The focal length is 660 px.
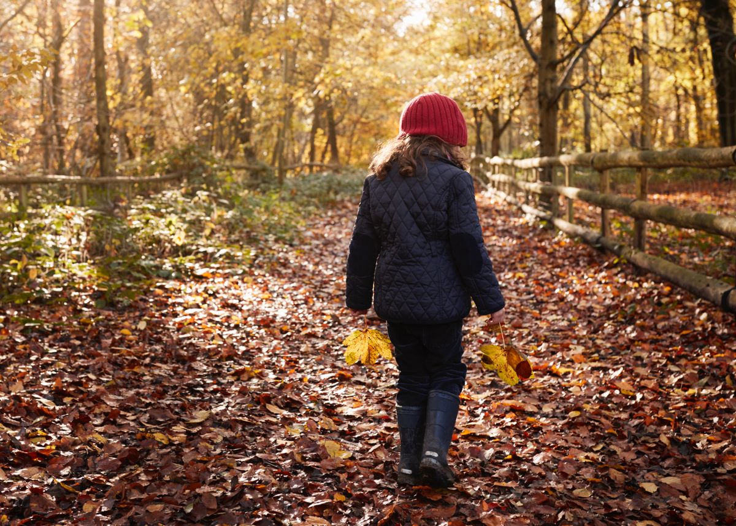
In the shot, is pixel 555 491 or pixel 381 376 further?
pixel 381 376

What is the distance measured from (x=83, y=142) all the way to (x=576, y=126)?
17366 millimetres

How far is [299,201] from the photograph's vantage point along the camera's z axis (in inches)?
651

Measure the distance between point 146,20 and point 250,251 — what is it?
163 inches

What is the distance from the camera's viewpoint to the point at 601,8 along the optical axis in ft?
43.5

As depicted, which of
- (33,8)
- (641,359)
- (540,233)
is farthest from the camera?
(33,8)

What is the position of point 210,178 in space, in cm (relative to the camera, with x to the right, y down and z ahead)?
(-313, -168, 1303)

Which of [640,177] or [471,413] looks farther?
[640,177]

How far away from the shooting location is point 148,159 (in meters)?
14.5

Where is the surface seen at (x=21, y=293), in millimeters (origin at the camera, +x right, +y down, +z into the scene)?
(-3195, 282, 6039)

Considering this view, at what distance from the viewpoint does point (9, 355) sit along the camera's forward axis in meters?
4.84

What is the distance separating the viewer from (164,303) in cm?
677

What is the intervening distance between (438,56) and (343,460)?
24.4 metres

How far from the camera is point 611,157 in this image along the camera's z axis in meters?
7.81

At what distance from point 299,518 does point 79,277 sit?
4.70m

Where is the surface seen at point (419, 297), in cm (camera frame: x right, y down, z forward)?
(25, 17, 324)

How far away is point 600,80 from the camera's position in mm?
11570

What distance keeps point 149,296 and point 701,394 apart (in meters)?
5.22

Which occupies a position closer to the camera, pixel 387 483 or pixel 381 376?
pixel 387 483

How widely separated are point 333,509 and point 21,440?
1.78 m

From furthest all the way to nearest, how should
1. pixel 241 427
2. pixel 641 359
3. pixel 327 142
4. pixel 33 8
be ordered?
pixel 327 142 > pixel 33 8 > pixel 641 359 > pixel 241 427

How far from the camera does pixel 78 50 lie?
17.2 m

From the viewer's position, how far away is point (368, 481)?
3.46m
